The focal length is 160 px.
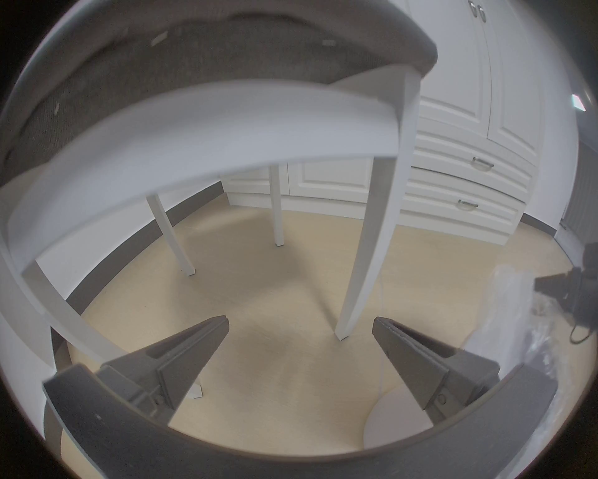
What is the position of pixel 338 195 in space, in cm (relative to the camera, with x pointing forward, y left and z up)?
(66.9, -17.3, 19.3)

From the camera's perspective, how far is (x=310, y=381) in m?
0.246

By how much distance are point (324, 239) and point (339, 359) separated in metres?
0.410

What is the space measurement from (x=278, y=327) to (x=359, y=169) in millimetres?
600

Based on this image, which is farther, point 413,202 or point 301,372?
point 413,202

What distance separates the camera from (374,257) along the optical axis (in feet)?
0.534

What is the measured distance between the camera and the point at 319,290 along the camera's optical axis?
1.384ft

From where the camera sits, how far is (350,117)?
0.227 feet

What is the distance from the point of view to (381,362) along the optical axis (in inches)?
10.22

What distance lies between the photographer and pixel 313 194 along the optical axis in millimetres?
702

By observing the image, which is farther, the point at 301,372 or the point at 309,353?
the point at 309,353

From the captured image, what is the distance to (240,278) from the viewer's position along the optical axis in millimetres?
465

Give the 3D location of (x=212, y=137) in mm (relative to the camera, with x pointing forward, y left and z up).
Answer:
(51, 33, 40)

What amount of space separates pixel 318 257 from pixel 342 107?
480 millimetres

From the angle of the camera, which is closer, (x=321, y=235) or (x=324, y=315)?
(x=324, y=315)

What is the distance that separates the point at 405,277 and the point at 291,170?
595 mm

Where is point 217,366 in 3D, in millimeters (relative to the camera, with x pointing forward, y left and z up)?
(264, 170, -265)

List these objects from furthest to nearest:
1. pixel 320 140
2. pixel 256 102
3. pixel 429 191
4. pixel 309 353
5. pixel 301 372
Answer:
pixel 429 191 > pixel 309 353 > pixel 301 372 > pixel 320 140 > pixel 256 102

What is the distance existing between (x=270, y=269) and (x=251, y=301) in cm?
12.1

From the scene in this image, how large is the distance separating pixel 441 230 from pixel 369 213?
74.4 centimetres

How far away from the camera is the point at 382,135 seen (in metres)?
0.086

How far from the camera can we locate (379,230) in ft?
0.469

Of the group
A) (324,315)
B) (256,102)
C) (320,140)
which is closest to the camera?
(256,102)
